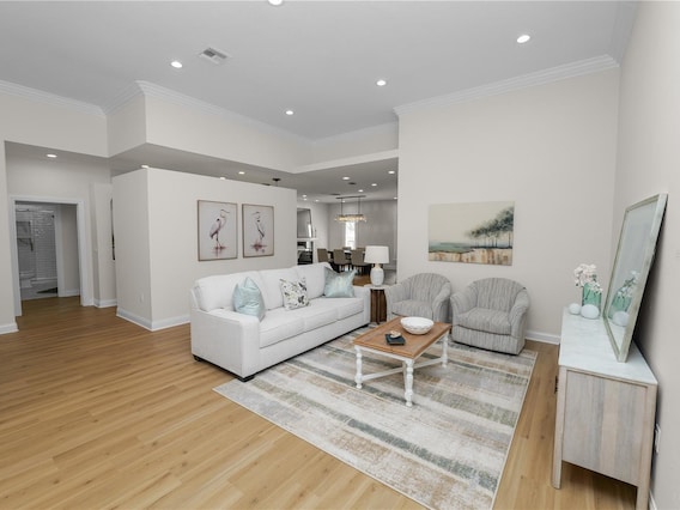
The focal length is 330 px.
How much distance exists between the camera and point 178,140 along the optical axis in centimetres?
481

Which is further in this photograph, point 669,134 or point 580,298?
point 580,298

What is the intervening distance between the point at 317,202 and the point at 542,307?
34.7 feet

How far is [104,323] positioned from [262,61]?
4.49m

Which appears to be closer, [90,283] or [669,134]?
[669,134]

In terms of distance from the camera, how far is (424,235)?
16.6ft

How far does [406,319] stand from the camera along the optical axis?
3.35 m

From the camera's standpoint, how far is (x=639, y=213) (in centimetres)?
231

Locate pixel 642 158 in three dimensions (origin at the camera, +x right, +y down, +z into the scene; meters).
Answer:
(2.28, -0.73, 2.50)

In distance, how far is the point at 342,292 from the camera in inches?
181

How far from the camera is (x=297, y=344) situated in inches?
141

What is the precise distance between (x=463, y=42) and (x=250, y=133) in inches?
148

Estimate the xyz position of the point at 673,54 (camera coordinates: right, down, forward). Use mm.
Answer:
(1838, -1106, 1829)

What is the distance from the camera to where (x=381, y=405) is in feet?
8.87

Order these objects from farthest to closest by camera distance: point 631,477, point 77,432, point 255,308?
point 255,308 → point 77,432 → point 631,477

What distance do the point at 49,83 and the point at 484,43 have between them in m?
5.49

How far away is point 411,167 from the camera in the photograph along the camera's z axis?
5115mm

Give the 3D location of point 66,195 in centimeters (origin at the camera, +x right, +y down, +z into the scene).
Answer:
(-504, -109, 593)

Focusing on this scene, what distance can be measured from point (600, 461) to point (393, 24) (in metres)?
3.71

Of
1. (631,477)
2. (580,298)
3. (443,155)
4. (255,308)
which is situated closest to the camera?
(631,477)

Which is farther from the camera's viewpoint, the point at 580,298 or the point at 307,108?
the point at 307,108

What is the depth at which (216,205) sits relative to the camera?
5.43m

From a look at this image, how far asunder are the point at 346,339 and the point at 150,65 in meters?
4.14
